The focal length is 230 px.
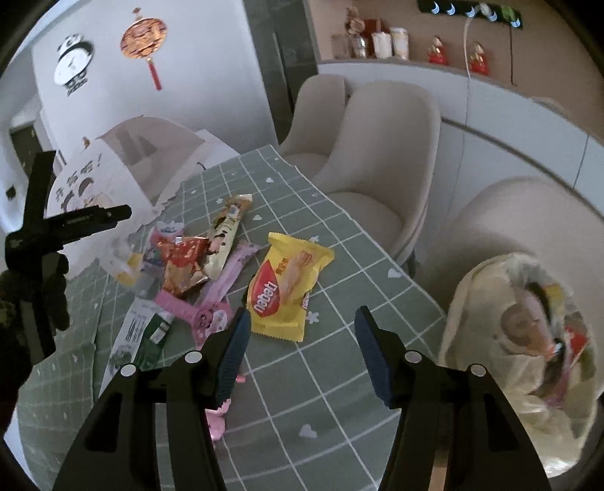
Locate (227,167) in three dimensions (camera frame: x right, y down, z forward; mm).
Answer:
(-180, -206, 509)

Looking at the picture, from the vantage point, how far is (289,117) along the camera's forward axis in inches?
61.20

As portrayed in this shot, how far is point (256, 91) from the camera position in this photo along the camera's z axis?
1628mm

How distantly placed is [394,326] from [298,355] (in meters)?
0.093

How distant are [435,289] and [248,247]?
24.0 cm

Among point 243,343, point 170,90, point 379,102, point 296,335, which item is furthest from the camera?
point 170,90

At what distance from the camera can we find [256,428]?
0.156 metres

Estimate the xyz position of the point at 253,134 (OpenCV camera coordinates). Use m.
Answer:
(-0.447, -1.084, 1.889)

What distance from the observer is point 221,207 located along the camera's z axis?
1.280 ft

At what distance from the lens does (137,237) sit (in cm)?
38.7

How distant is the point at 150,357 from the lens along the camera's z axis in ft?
0.656

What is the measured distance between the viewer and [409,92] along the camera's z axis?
54.0 centimetres

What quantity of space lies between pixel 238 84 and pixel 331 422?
213.6cm

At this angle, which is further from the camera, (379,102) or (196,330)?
(379,102)

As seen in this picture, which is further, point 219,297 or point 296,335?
point 219,297

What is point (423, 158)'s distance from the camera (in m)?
0.577

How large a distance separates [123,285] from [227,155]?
0.444 meters

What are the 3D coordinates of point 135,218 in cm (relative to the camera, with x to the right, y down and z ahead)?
(-37.1, -7.9, 41.7)

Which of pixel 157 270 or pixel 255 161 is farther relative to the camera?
pixel 255 161

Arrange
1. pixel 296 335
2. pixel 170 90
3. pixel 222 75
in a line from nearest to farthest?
pixel 296 335
pixel 170 90
pixel 222 75

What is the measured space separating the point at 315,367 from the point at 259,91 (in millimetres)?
2116

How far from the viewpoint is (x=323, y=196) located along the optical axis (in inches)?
14.06

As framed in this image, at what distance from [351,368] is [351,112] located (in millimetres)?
833
